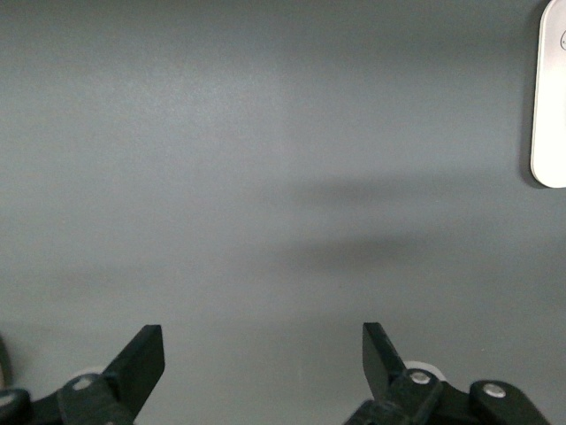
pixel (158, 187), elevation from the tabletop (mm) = 0
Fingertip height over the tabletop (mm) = 275
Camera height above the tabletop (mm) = 420
